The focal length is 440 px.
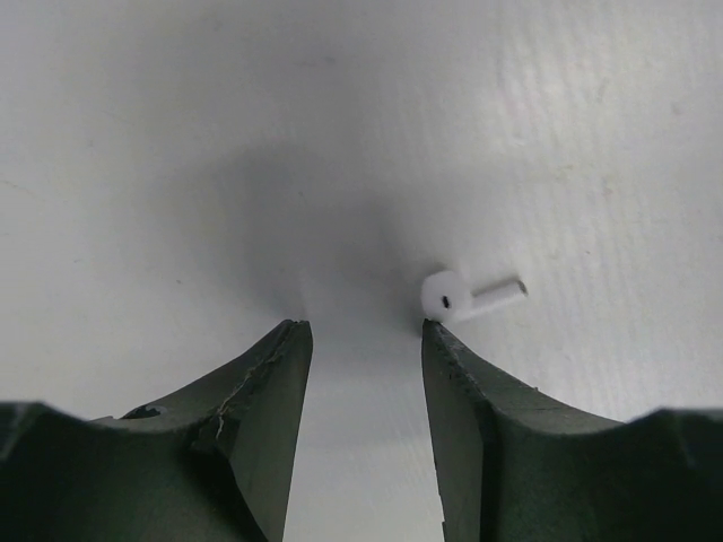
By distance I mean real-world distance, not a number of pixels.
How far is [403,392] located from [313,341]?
3.8cm

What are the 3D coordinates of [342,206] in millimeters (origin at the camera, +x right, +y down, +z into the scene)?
(-6, -22, 138)

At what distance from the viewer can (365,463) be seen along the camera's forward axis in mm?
177

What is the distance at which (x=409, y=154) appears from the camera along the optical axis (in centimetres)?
13.0

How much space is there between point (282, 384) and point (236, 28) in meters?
0.098

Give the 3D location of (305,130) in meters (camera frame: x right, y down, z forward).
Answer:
(-0.017, -0.043, 0.131)

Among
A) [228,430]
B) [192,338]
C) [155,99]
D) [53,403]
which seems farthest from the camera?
[53,403]

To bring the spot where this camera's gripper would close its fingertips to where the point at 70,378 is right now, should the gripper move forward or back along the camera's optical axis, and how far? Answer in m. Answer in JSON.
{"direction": "forward", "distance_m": 0.028}

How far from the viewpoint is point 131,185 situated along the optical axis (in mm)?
143

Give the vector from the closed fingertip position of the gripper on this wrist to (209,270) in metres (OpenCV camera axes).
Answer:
(-0.052, -0.020, 0.002)

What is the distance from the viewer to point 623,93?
0.118m

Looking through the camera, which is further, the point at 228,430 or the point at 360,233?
the point at 360,233

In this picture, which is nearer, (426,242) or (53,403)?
(426,242)

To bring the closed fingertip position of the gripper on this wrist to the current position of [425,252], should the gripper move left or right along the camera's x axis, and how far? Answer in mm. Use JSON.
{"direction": "right", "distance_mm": 20}

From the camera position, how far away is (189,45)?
125 millimetres

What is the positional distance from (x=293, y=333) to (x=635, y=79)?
0.380 ft

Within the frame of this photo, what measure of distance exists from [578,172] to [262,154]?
93 mm

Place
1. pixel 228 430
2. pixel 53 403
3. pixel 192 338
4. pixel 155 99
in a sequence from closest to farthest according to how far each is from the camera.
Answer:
pixel 228 430
pixel 155 99
pixel 192 338
pixel 53 403

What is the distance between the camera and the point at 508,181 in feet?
0.426

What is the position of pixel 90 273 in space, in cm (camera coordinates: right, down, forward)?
(-9.7, -0.1, 15.7)

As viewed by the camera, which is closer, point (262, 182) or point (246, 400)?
point (246, 400)

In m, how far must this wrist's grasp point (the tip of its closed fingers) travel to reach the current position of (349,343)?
0.011

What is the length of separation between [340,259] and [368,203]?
0.021 metres

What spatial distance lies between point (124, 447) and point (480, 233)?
114 millimetres

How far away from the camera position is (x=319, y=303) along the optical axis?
15.2 centimetres

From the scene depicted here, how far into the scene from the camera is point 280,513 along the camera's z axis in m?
0.111

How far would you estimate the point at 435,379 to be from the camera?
117 millimetres
